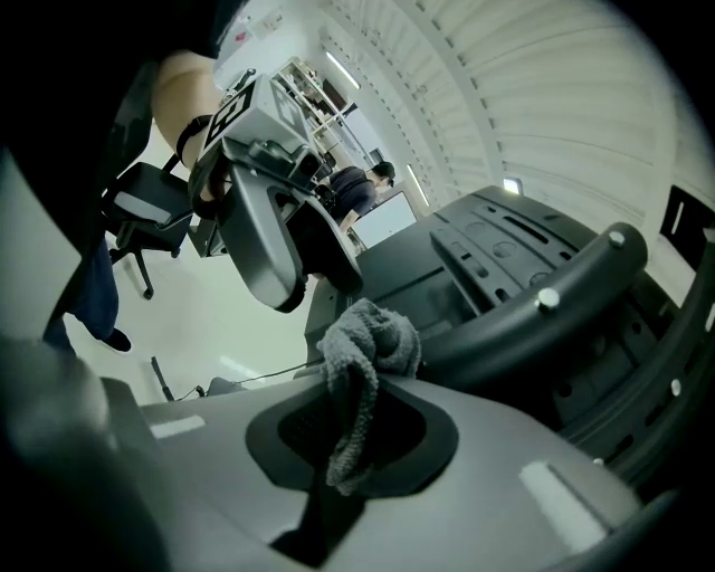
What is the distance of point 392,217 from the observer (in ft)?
7.80

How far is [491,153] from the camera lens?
1.34 meters

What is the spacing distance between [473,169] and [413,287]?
296.8cm

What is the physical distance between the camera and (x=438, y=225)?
43.1 centimetres

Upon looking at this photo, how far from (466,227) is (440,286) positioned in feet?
0.39

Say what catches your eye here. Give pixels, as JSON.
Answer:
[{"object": "office chair", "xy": [145, 208]}]

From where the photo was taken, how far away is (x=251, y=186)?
0.08 metres

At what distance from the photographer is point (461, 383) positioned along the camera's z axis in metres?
0.10

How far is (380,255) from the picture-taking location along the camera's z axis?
50.8 centimetres

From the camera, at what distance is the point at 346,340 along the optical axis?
94mm

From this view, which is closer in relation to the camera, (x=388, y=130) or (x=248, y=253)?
(x=248, y=253)

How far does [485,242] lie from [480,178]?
2.90 metres

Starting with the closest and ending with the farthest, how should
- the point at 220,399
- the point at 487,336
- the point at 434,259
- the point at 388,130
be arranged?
the point at 220,399 → the point at 487,336 → the point at 434,259 → the point at 388,130

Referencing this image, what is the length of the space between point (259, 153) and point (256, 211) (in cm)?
6.1

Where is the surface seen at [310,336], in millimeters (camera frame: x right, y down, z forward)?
(-114, 122, 384)

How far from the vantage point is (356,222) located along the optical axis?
8.021ft

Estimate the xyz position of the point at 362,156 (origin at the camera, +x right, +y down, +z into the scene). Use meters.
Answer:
(0.120, -3.416, 3.840)

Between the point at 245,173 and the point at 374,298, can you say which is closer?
the point at 245,173
